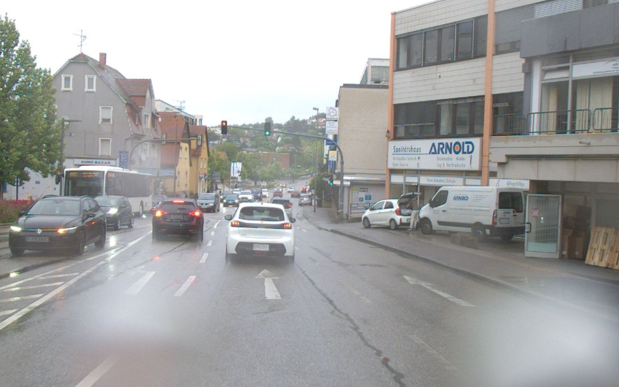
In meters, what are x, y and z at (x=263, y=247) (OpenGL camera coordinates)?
(-1.06, -1.18, -16.32)

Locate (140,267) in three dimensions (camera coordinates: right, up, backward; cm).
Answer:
(-374, -156, -1562)

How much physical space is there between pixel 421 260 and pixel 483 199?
11158 millimetres

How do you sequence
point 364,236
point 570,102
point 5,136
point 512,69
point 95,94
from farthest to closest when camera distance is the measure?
point 95,94 > point 5,136 > point 512,69 > point 364,236 > point 570,102

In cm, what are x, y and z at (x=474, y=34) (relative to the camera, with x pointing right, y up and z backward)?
(816, 750, -3526)

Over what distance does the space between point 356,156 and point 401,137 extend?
21.0 metres

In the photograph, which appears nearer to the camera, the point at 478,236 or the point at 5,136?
the point at 478,236

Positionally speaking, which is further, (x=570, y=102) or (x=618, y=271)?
(x=570, y=102)

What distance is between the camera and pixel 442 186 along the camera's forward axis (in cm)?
3258

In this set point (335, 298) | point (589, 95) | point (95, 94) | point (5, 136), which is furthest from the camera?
point (95, 94)

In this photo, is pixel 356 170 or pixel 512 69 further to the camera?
pixel 356 170

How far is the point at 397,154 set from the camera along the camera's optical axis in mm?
39662

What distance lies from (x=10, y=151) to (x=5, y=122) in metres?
3.38

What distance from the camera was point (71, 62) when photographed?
65953mm

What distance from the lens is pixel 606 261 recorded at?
74.7 feet

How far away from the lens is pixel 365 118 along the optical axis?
6087cm

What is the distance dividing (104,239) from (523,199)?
18.2 m

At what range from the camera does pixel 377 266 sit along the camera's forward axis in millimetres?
17484

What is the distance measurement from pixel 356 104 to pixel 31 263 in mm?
47121

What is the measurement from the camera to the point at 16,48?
46587 millimetres

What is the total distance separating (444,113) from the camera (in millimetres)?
37704

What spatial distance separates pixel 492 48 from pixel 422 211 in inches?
322

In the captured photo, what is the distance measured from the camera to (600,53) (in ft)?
76.9
